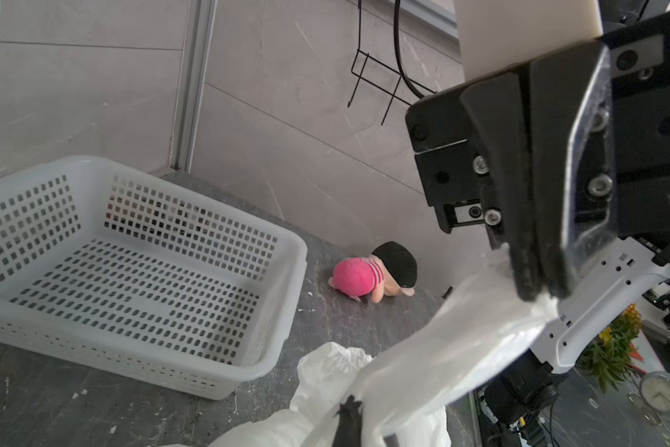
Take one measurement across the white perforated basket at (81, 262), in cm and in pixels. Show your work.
Real size ≈ 25.9 cm
Opposite edges: (75, 361), (127, 167)
Size in pixels = √((127 - 75)² + (361 - 167)²) = 201 px
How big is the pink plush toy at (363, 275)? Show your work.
Real size ≈ 18.3 cm
Opposite edges: (328, 282), (416, 266)
Size in pixels = √((416 - 328)² + (282 - 266)²) = 89 px
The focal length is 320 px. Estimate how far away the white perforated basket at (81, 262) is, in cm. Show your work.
Depth = focal length × real size / size in pixels = 320 × 25.9 / 201 = 41.2 cm
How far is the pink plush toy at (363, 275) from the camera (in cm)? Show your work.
Depth = focal length × real size / size in pixels = 320 × 18.3 / 89 = 65.8 cm
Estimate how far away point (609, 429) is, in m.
0.654
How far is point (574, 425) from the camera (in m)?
0.620
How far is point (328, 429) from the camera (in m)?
0.093
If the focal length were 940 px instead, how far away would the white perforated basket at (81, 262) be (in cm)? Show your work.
Depth = focal length × real size / size in pixels = 940 × 25.9 / 201 = 121.1 cm
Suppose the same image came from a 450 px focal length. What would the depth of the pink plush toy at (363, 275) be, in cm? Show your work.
Depth = focal length × real size / size in pixels = 450 × 18.3 / 89 = 92.5 cm
